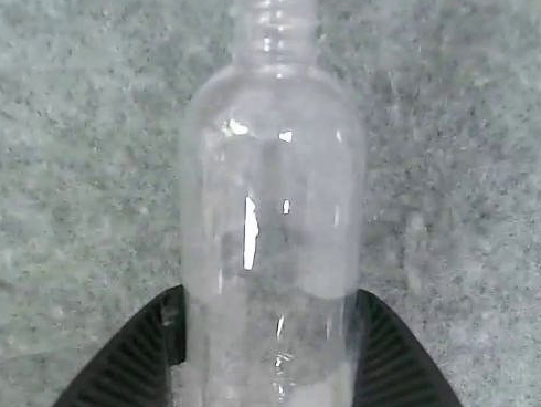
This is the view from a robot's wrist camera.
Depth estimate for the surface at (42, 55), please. 14.6 cm
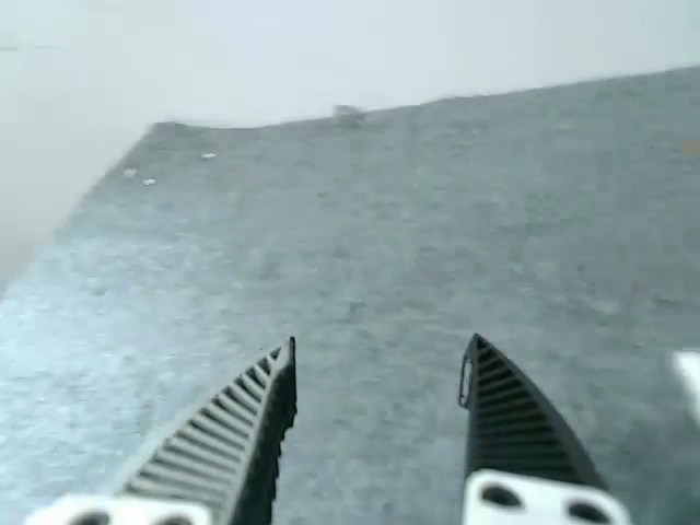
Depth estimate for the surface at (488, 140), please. 35.2 cm
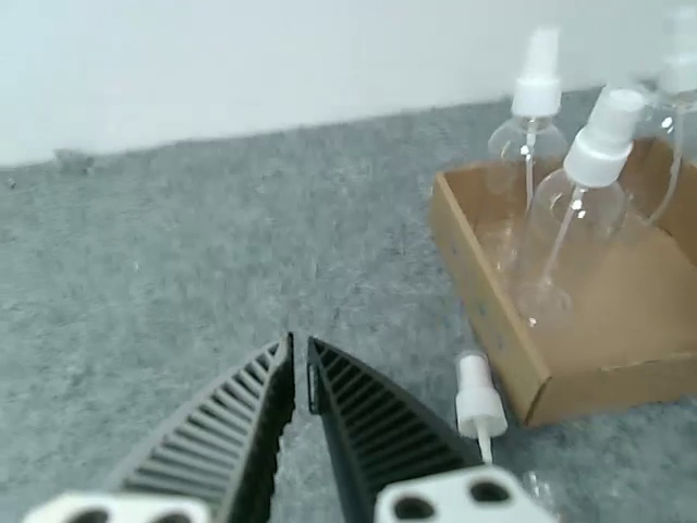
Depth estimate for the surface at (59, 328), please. 29.6 cm
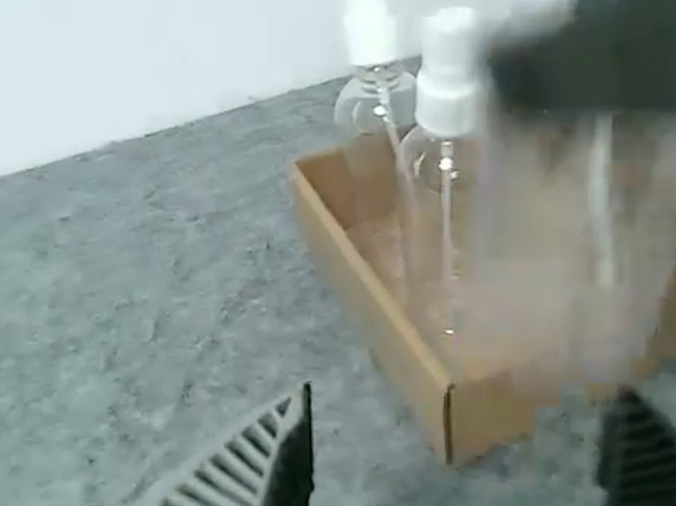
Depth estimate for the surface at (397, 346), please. 24.2 cm
